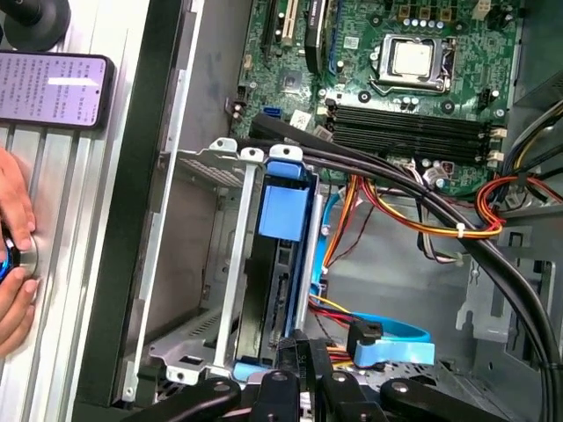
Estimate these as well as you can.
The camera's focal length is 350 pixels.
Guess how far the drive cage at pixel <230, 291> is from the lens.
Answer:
7.2 inches
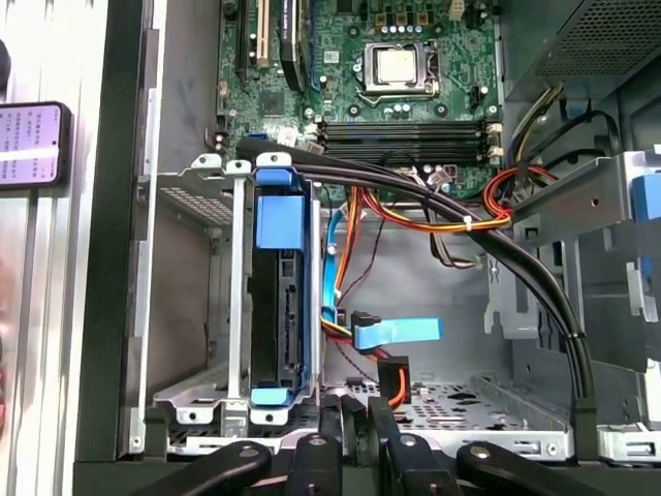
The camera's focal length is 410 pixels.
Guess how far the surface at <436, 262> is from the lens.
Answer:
13.7 inches
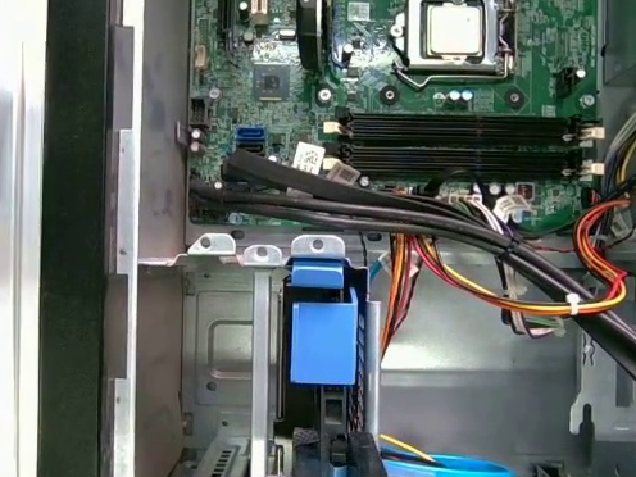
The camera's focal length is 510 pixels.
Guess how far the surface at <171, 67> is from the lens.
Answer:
10.7 inches
